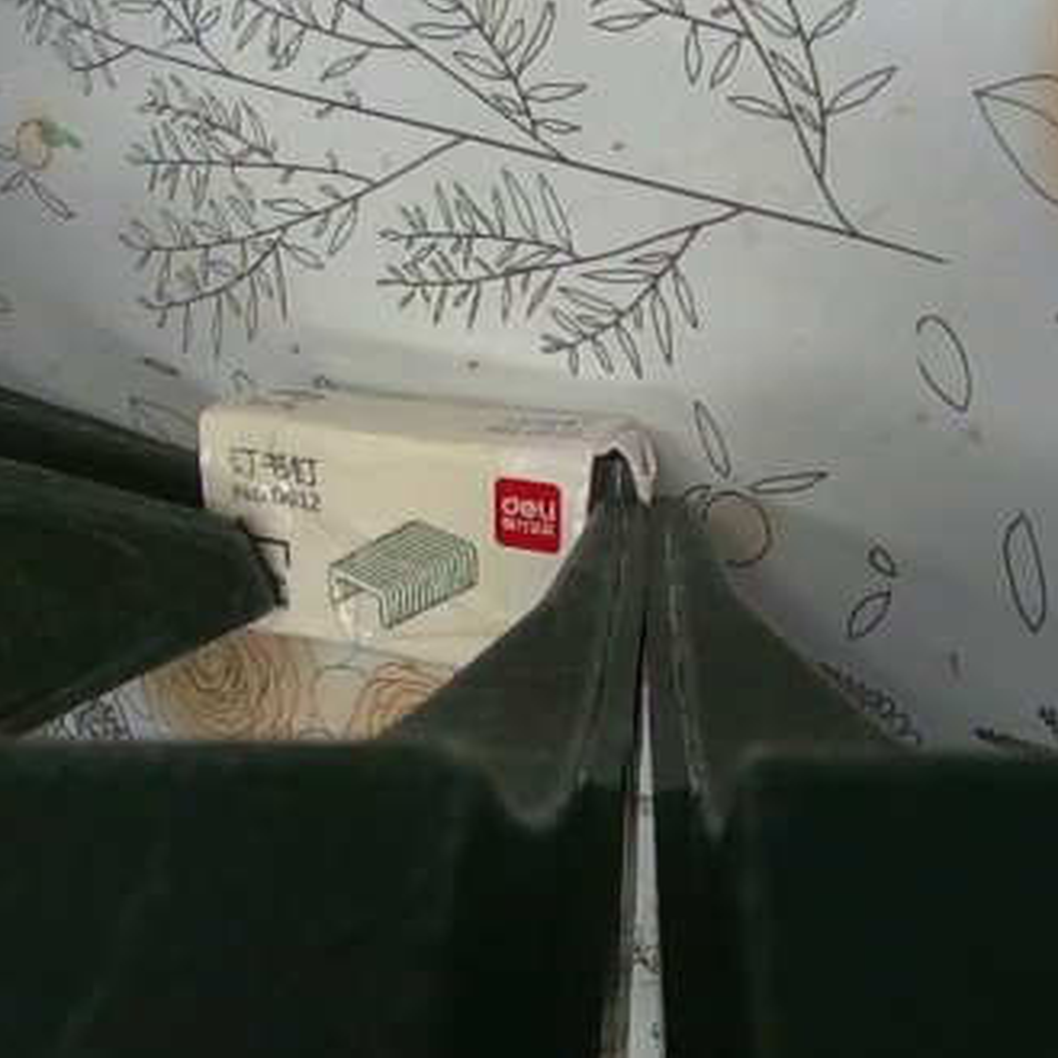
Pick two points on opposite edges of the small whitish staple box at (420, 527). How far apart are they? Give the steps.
True size ≈ 3.2 cm
Endpoints: (408, 654), (432, 404)
Size in the image = √((432 - 408)² + (654 - 404)²) = 251 px
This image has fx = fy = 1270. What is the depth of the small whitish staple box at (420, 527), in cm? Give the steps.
Depth = focal length · true size / size in the image = 1270 · 3.2 / 251 = 16.2 cm
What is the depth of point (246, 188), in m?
0.18
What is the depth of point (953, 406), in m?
0.14
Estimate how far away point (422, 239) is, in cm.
16.8
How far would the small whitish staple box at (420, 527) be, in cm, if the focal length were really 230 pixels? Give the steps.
Depth = focal length · true size / size in the image = 230 · 3.2 / 251 = 2.9 cm
